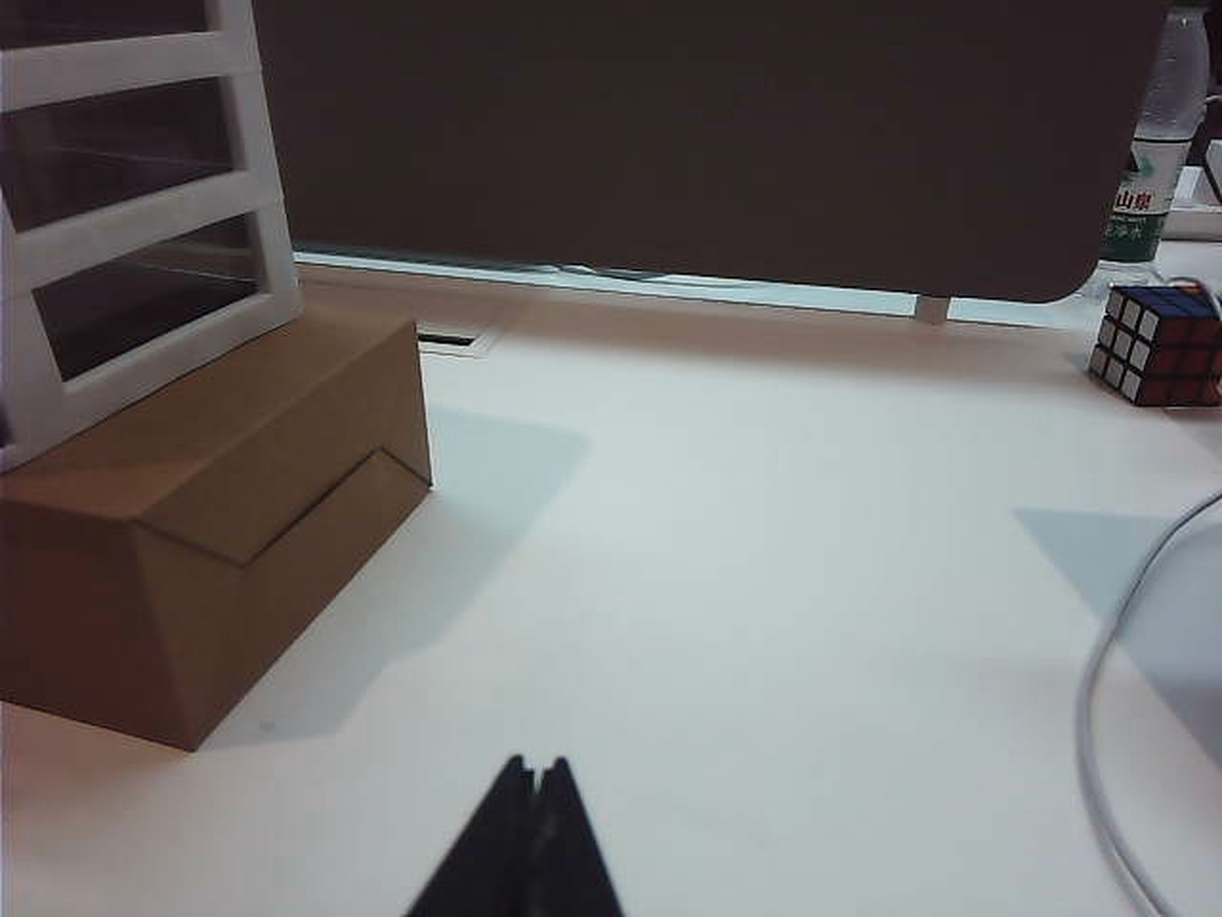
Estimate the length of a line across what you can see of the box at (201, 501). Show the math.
Actual size ≈ 10.1 cm
Endpoints: (146, 400), (283, 652)
Apparent size = √((283 - 146)² + (652 - 400)²) = 287 px
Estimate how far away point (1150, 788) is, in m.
0.288
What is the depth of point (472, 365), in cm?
56.7
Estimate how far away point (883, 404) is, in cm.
53.4
